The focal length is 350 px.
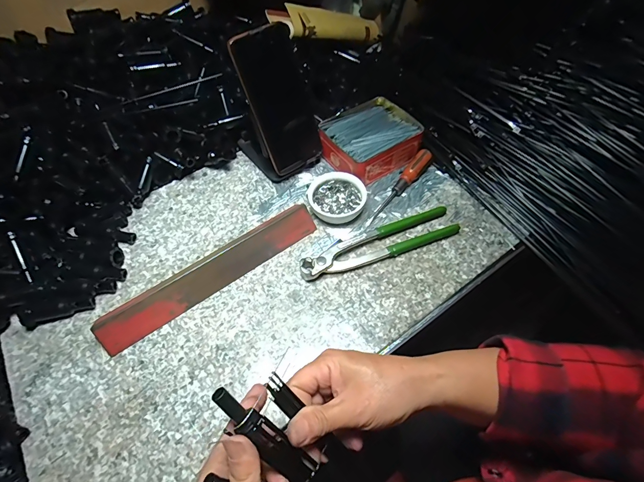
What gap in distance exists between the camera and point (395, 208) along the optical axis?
0.460 metres

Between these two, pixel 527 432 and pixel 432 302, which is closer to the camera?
pixel 527 432

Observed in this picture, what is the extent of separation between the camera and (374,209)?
458 mm

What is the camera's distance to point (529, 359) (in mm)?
292

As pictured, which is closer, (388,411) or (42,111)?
(388,411)

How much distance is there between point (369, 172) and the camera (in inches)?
18.88

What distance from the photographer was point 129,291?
39.5 cm

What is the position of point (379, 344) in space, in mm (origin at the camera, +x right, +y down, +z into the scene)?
(58, 106, 357)

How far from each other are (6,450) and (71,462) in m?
0.061

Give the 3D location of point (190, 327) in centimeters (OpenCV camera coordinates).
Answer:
(-13.9, 9.2, 36.9)

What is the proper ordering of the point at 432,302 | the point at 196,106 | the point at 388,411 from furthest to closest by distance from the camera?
the point at 196,106, the point at 432,302, the point at 388,411

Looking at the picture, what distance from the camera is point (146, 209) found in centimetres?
46.6

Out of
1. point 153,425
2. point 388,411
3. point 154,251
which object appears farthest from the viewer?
point 154,251

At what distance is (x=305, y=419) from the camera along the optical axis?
0.252 m

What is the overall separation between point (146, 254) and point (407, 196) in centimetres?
34.0

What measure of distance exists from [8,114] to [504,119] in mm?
640

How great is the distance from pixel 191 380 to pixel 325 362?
14.7 cm

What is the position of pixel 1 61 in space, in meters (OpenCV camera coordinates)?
(-0.429, -0.241, 0.463)

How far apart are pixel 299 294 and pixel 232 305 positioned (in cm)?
7.4

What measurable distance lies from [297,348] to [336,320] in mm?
50

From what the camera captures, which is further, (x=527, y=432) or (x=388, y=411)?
(x=527, y=432)

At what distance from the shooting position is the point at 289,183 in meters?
0.488

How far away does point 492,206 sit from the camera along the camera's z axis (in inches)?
18.00
